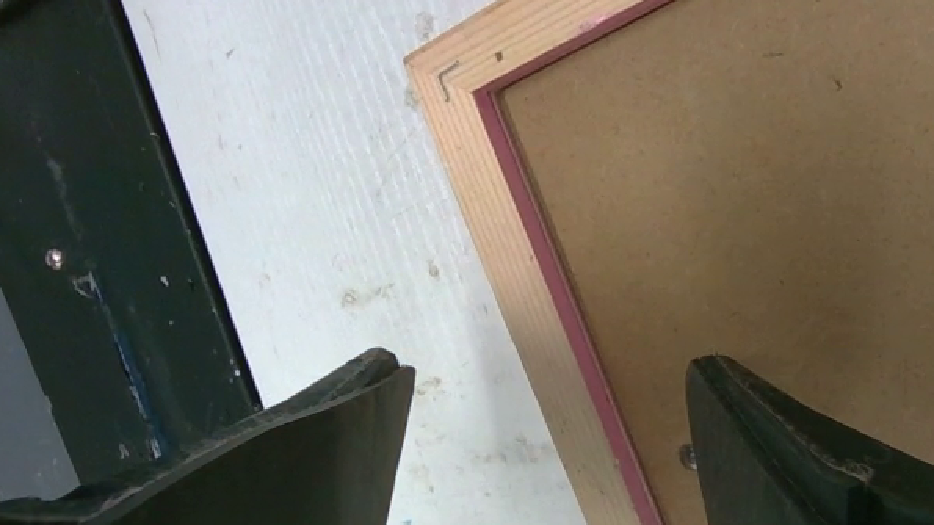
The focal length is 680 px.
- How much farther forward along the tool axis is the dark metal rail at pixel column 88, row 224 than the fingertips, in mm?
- 108 mm.
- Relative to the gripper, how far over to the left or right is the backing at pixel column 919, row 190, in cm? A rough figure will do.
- Right 8 cm.
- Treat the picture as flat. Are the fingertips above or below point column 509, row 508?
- Above.
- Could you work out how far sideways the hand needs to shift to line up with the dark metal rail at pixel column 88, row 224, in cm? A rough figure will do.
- Left 18 cm.
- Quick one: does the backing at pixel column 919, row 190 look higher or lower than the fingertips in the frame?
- Higher.
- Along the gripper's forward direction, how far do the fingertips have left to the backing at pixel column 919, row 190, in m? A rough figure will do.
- 0.02 m.
